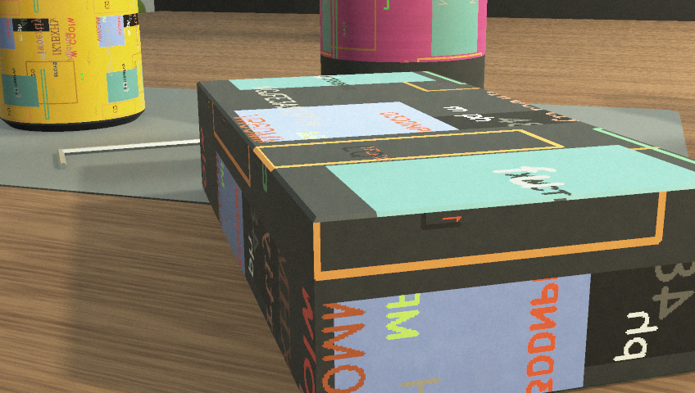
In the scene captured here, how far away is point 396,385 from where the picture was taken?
159mm

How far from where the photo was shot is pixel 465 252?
15.6cm

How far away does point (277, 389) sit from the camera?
17.4cm

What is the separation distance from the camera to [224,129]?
0.813ft

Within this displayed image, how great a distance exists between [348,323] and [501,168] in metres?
0.050

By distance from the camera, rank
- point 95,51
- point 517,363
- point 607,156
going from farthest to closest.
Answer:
point 95,51
point 607,156
point 517,363

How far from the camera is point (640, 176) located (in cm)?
17.3

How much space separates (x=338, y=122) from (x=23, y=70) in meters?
0.250

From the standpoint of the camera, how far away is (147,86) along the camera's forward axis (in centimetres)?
59.2

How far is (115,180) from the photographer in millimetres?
337

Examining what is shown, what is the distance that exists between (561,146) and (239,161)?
0.081 meters

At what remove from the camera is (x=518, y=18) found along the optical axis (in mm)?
1213

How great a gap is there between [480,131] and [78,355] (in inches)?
4.31

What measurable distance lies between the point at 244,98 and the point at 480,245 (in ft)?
0.442

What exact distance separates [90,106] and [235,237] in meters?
0.218

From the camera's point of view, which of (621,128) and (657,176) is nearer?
(657,176)

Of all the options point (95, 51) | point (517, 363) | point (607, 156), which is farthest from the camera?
point (95, 51)

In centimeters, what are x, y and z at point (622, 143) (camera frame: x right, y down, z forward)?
(6.4, -1.2, 20.3)

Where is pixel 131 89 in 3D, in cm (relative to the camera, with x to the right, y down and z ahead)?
(-11.2, -5.5, 44.9)

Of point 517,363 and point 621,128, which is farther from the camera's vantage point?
point 621,128

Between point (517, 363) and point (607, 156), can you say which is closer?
point (517, 363)

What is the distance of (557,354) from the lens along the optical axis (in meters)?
0.168

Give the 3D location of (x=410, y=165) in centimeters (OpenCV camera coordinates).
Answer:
(1.3, -0.6, 18.3)
